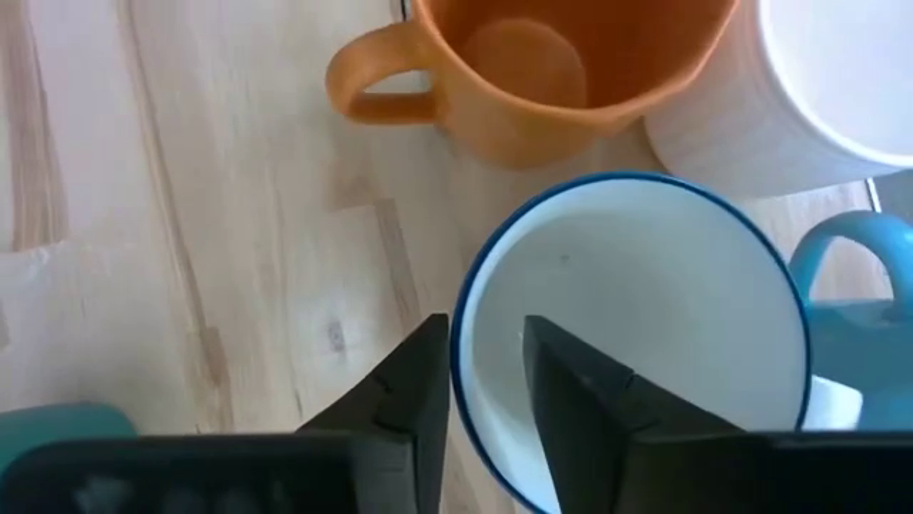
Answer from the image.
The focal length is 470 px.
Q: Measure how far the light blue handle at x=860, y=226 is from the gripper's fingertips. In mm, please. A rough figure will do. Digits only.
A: 122
